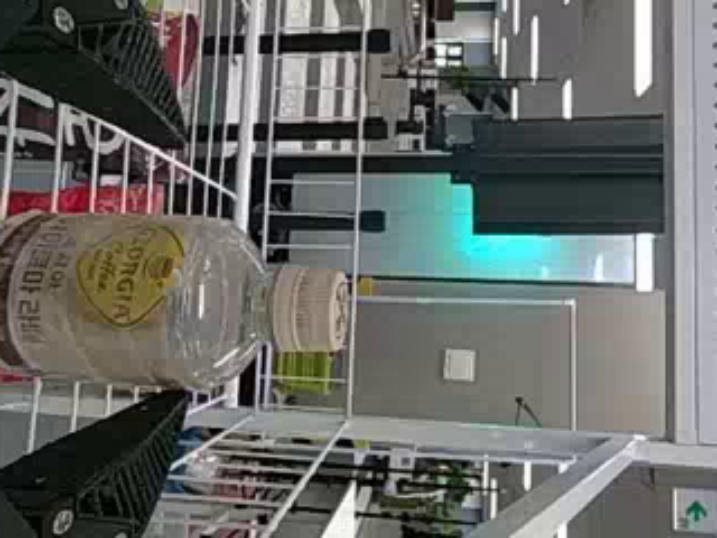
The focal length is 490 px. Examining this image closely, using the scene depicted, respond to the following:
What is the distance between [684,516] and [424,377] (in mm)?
1816

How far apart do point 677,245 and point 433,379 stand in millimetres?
1673

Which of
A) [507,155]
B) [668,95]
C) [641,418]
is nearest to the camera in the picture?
[668,95]

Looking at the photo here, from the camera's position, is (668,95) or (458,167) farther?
(458,167)

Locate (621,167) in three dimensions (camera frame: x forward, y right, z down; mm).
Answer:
(1272, 709, -275)

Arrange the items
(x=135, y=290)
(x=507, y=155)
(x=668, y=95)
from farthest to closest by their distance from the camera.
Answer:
(x=507, y=155)
(x=668, y=95)
(x=135, y=290)

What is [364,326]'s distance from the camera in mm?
2033

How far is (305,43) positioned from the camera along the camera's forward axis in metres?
1.645

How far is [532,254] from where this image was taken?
198.4cm

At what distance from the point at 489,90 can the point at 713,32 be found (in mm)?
6660

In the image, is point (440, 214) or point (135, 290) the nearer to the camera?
point (135, 290)

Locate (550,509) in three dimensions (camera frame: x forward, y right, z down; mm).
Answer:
(215, 86, 109)

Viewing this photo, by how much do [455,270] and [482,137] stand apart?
0.784 m

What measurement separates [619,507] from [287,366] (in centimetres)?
211.7

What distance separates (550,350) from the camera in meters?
1.885

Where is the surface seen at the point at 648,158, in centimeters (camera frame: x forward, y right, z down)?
(126.0, 77.6, -29.7)

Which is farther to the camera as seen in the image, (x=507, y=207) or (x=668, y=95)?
(x=507, y=207)

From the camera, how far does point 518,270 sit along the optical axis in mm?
1983

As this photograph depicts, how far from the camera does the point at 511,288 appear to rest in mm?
1977

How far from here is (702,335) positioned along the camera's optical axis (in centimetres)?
34.5

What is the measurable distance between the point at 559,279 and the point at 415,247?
1.975 ft

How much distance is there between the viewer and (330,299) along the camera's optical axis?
15.4 centimetres

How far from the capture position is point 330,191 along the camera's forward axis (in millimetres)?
2173
